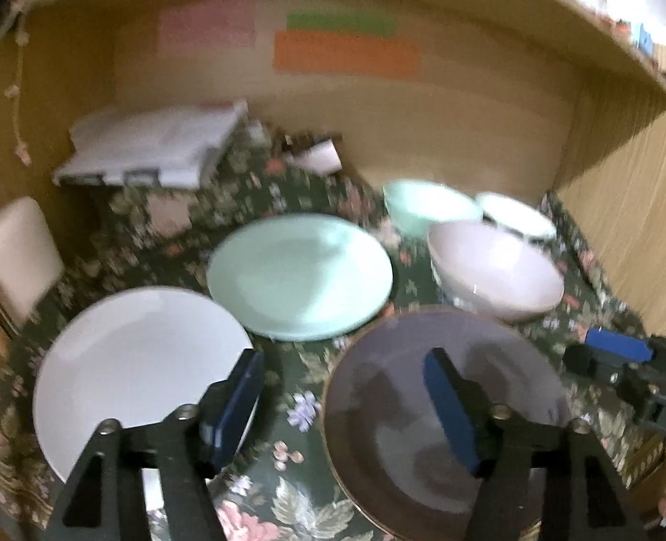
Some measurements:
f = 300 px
distance the surface at (228, 241) to the surface at (529, 176): 0.512 metres
camera range to the surface at (187, 177): 0.222 metres
the surface at (388, 470) camera distance: 0.148 metres
less depth (the surface at (122, 142) vs the surface at (131, 389)): the surface at (131, 389)
farther from lens, the surface at (529, 176) or the surface at (228, 241): the surface at (529, 176)
